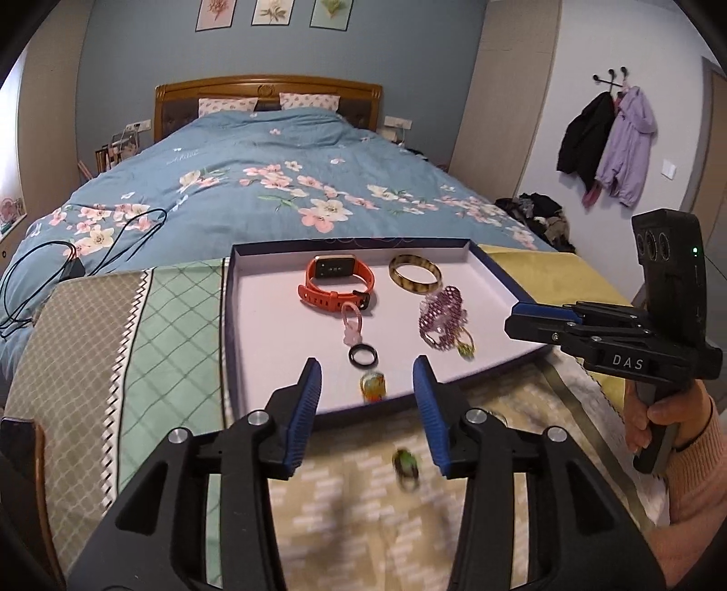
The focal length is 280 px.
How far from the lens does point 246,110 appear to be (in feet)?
4.929

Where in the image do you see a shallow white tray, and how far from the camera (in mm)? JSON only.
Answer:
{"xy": [255, 327], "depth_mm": 217}

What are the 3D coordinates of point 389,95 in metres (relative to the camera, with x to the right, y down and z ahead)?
(0.189, -1.653, 1.916)

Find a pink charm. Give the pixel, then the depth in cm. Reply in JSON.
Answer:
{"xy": [352, 325], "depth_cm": 22.8}

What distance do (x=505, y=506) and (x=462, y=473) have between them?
0.071ft

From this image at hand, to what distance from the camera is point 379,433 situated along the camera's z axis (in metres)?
0.168

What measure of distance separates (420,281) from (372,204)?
45.3 cm

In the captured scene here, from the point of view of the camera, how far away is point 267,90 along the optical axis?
156.0 centimetres

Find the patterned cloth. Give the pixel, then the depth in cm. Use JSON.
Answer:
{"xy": [346, 514], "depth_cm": 12.1}

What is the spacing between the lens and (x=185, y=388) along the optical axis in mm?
159

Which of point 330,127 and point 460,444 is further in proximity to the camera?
point 330,127

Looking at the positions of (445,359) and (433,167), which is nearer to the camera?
(445,359)

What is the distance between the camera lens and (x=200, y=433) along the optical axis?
0.138 meters

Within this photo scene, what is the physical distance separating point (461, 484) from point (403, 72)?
2.583 metres

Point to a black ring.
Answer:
[362, 356]

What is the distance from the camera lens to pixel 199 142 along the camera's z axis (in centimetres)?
110.3

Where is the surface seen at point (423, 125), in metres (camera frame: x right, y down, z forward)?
(0.516, -1.511, 2.174)

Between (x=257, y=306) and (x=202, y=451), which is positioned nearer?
(x=202, y=451)

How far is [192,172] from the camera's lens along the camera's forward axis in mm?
656

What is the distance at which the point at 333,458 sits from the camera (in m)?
0.149

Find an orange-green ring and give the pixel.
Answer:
(374, 387)

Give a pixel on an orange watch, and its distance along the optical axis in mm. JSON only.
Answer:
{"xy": [336, 282], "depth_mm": 283}

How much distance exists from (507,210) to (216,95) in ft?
7.228
